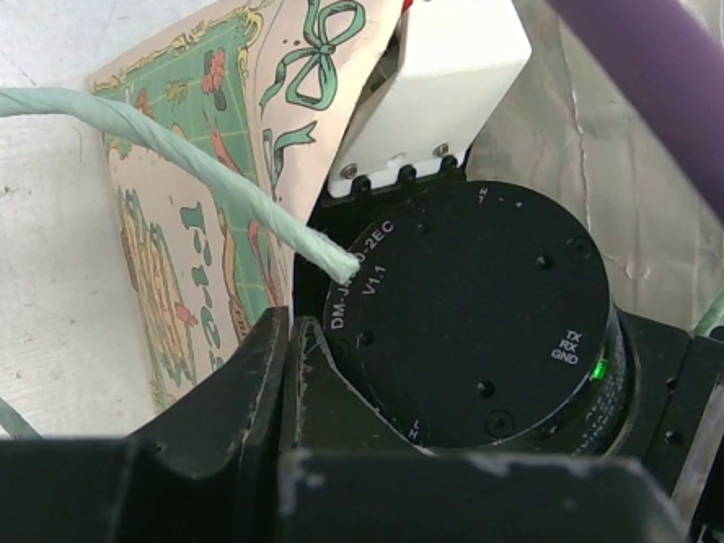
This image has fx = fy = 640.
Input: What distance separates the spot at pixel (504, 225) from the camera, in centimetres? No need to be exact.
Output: 14 centimetres
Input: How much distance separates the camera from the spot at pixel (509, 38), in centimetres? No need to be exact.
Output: 19 centimetres
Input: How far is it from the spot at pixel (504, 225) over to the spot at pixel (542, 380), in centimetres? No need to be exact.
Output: 3 centimetres
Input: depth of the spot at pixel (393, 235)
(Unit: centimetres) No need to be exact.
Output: 15 centimetres
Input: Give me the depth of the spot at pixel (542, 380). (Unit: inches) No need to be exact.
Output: 5 inches
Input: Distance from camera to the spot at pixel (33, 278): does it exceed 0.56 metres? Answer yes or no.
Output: no
